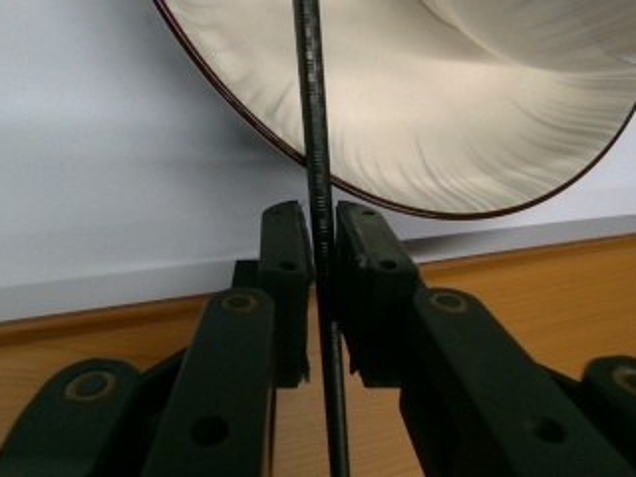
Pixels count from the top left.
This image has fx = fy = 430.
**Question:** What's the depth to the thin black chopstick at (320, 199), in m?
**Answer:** 0.086 metres

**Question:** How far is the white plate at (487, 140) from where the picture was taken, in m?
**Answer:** 0.144 metres

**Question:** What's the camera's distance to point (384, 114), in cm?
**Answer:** 13.5 centimetres

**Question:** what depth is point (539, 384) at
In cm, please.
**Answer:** 5.6 centimetres

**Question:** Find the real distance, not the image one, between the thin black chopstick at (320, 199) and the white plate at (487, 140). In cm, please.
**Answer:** 8.3 centimetres

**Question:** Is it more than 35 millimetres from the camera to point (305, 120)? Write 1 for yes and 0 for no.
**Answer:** 1

